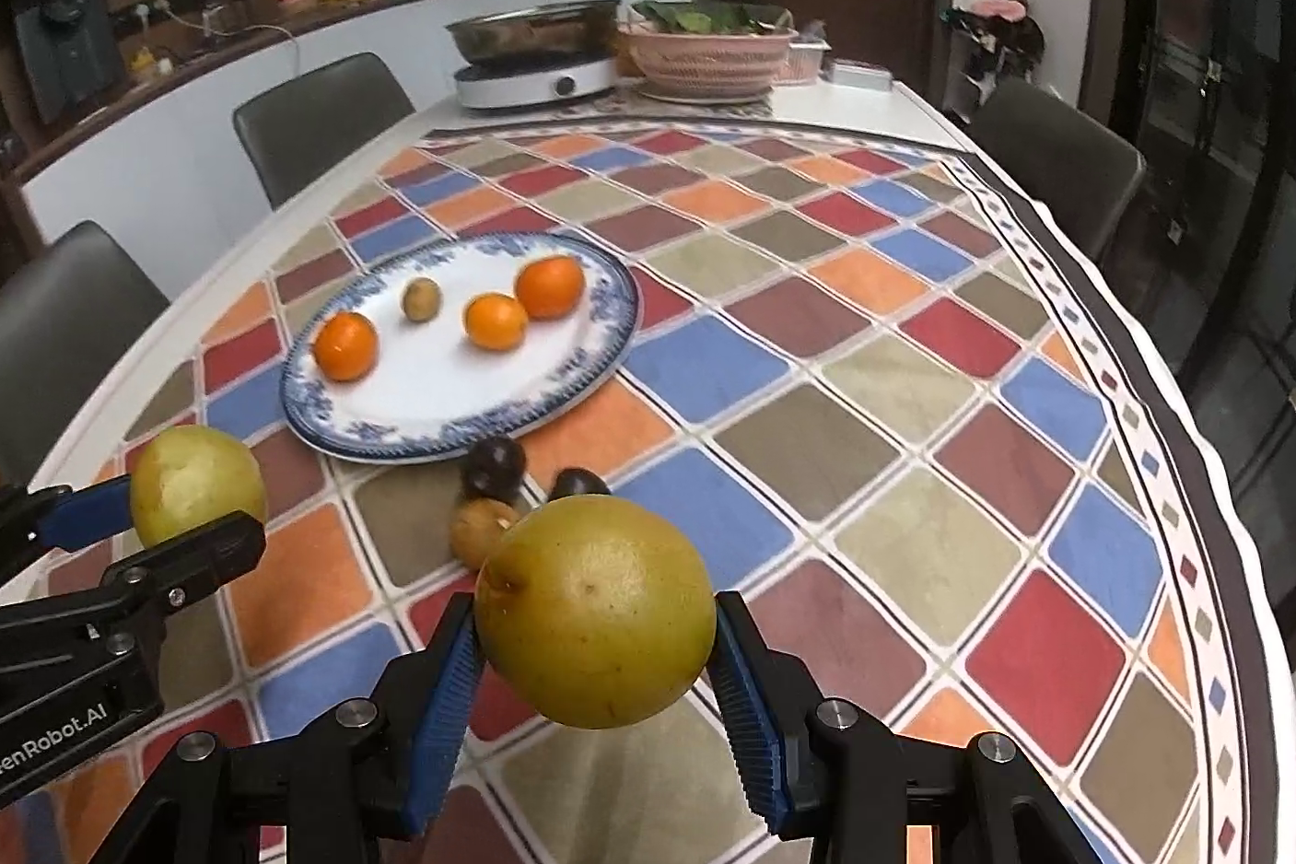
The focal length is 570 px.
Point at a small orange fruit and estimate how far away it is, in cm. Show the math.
Location: (496, 319)
Edges: (487, 348), (502, 294)
Apparent size = √((502 - 487)² + (348 - 294)²) = 56 px
True size ≈ 3.1 cm
Distance = focal length · true size / apparent size = 570 · 3.1 / 56 = 31.6 cm
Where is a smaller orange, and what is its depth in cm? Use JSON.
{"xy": [344, 348], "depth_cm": 29.0}
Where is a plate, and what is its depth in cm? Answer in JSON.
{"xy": [436, 394], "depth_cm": 29.2}
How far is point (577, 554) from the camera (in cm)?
9.5
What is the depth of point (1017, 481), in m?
0.219
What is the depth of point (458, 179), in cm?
52.6
